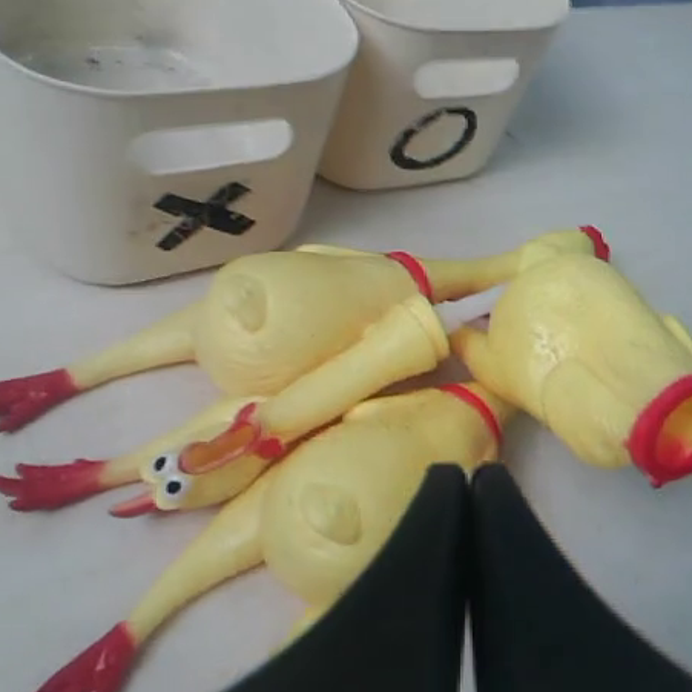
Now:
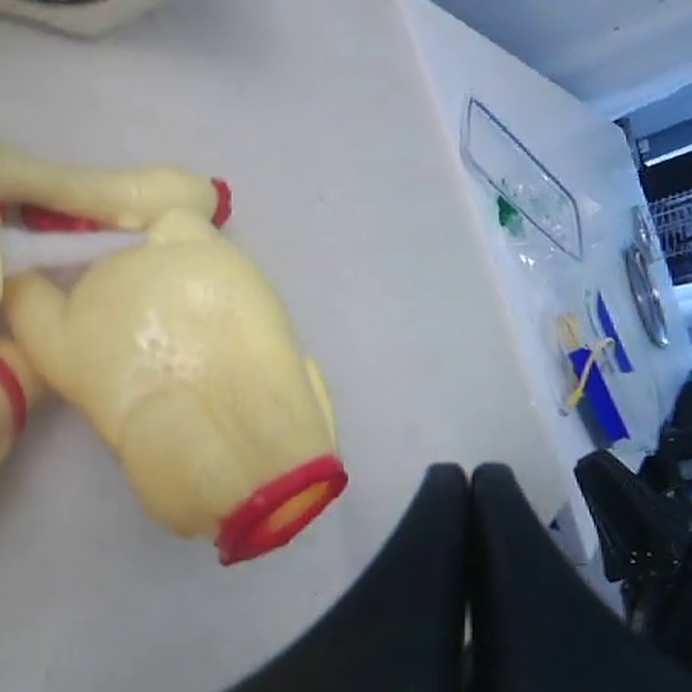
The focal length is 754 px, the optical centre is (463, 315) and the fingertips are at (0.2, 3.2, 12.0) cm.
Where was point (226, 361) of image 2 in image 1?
[589, 330]
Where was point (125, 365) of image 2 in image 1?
[528, 359]
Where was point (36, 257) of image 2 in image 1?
[461, 316]
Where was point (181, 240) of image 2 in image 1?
[536, 262]
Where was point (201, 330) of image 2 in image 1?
[566, 315]
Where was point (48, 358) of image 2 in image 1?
[490, 378]
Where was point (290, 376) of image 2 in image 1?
[641, 324]
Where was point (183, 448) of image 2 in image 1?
[581, 400]
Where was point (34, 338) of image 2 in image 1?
[480, 369]
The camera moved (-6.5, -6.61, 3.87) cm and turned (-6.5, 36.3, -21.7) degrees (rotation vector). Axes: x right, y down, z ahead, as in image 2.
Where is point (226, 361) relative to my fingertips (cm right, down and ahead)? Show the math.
Same point in image 1: (589, 330)
Lens distortion: small
With the camera's turn undone = (589, 330) rotated by (6.5, -36.3, 21.7) degrees = (95, 192)
Shift in y = 192 - 361 = -169 px
Pixels from centre = 192 - 315 = -123 px
Depth = (focal length * move down - pixels from centre * move ahead) / shift = (754 * (-6.61) - (-123) * 3.87) / (-169) = (-4983.94 - (-476.01)) / (-169) = -4507.93 / (-169) = 26.7 cm
Right of the camera = (x - centre x) * depth / focal length = (226 - 463) * 26.7 / 754 = -8.4 cm
Down from the camera = (y - centre y) * depth / focal length = (361 - 315) * 26.7 / 754 = 1.6 cm
From the fingertips = (right, down, depth) - fingertips = (-8.4, 1.6, 26.7) - (0.2, 3.2, 12.0) = (-8.6, -1.6, 14.7) cm
Would closing now pinch that exact spot? no
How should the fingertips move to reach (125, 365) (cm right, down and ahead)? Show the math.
Same point in image 1: (528, 359)
Lens distortion: small
With the camera's turn undone = (528, 359) rotated by (6.5, -36.3, 21.7) degrees = (9, 194)
Shift in y = 194 - 365 = -171 px
Pixels from centre = 194 - 315 = -121 px
Depth = (focal length * move down - pixels from centre * move ahead) / shift = (754 * (-6.61) - (-121) * 3.87) / (-171) = (-4983.94 - (-468.27)) / (-171) = -4515.67 / (-171) = 26.4 cm
Right of the camera = (x - centre x) * depth / focal length = (125 - 463) * 26.4 / 754 = -11.8 cm
Down from the camera = (y - centre y) * depth / focal length = (365 - 315) * 26.4 / 754 = 1.8 cm
From the fingertips = (right, down, depth) - fingertips = (-11.8, 1.8, 26.4) - (0.2, 3.2, 12.0) = (-12.0, -1.4, 14.4) cm
Would closing now pinch that exact spot? no
